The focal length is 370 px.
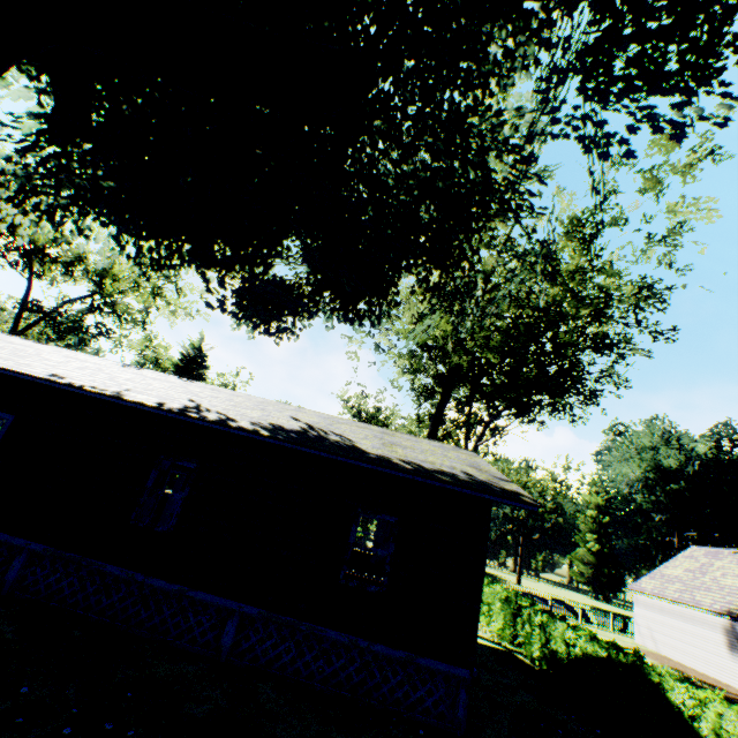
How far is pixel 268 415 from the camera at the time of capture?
10.7m

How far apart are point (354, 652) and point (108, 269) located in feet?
105

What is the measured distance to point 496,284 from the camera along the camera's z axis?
23859 mm

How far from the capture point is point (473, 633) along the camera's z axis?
25.7ft

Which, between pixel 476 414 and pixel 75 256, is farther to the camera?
pixel 75 256

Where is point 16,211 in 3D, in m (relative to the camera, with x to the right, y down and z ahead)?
(-22.15, -9.90, 23.20)

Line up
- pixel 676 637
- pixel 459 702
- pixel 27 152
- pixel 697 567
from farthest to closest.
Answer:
pixel 697 567
pixel 676 637
pixel 27 152
pixel 459 702

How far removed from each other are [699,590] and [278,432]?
1242 inches

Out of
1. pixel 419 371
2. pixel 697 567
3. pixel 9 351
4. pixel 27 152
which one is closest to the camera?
pixel 27 152

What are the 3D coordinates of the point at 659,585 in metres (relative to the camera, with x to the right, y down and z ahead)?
(21.44, 15.99, 27.28)

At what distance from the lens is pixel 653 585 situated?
2766 centimetres

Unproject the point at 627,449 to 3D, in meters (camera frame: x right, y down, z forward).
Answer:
(49.11, 15.20, 70.00)

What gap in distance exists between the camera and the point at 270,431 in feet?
27.6

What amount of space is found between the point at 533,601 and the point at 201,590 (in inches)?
586

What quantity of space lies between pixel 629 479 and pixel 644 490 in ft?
9.07

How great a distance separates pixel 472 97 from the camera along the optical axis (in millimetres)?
10812

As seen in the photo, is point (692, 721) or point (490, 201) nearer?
point (692, 721)

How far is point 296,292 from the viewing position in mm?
12812

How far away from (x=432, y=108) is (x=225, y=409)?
32.4 feet

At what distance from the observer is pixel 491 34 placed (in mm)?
9672

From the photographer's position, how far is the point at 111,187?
9984 mm

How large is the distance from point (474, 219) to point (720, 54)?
7185 millimetres

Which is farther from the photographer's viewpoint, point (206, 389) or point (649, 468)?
point (649, 468)
